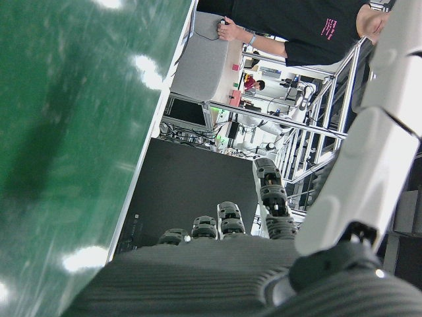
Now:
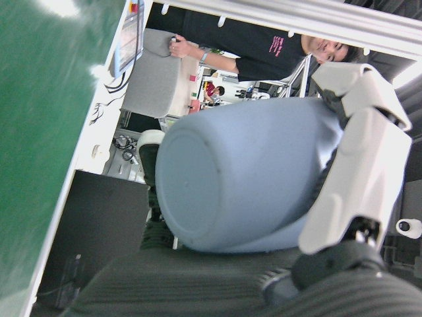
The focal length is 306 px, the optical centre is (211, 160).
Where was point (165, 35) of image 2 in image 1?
[214, 18]
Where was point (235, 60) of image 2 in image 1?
[284, 44]
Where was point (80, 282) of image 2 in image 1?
[137, 242]
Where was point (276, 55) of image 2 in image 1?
[328, 39]
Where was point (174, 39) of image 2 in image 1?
[223, 22]
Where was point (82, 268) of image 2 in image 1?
[139, 227]
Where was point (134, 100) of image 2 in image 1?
[182, 83]
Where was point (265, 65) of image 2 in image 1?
[316, 49]
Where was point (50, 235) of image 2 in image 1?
[147, 152]
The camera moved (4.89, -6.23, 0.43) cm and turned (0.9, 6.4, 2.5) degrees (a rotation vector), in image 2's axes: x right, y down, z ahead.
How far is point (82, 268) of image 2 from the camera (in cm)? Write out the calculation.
Match in image 1: (139, 227)
Lens distortion: small
Without the rotation = (139, 227) rotated by (-0.9, -6.4, -2.5) degrees = (105, 238)
Parallax in y = 238 - 268 = -30 px
Pixels from centre = 238 - 160 = 78 px
Depth = (focal length · move down - pixels from centre · move ahead) / parallax = (306 · (-6.23) - 78 · 0.43) / (-30) = (-1906.38 - 33.54) / (-30) = -1939.92 / (-30) = 64.7 cm
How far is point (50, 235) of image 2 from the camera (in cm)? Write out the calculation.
Match in image 1: (147, 152)
Lens distortion: small
Without the rotation = (147, 152) rotated by (-0.9, -6.4, -2.5) degrees = (110, 160)
Parallax in y = 160 - 235 = -75 px
Pixels from centre = 160 - 160 = 0 px
Depth = (focal length · move down - pixels from centre · move ahead) / parallax = (306 · (-6.23) - 0 · 0.43) / (-75) = (-1906.38 - 0) / (-75) = -1906.38 / (-75) = 25.4 cm
